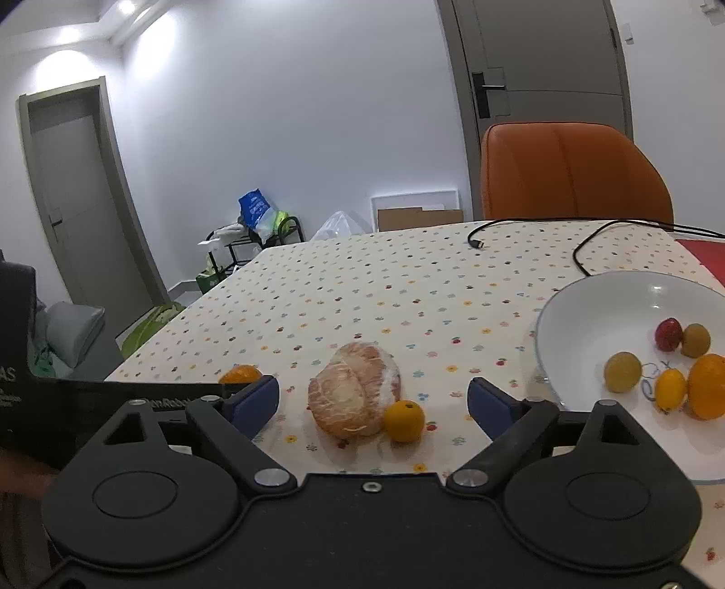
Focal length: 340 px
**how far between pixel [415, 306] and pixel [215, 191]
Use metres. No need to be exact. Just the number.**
2.1

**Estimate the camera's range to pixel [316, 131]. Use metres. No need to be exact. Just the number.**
1.6

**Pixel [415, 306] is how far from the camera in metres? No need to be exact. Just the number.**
0.3

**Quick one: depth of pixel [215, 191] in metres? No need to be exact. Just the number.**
2.0

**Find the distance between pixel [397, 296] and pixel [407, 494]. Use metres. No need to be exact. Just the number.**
0.3

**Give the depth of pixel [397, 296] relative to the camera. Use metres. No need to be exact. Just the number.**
0.4

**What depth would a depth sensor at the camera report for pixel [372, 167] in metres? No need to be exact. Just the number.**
1.7

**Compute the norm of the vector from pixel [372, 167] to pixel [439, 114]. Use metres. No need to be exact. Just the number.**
0.4

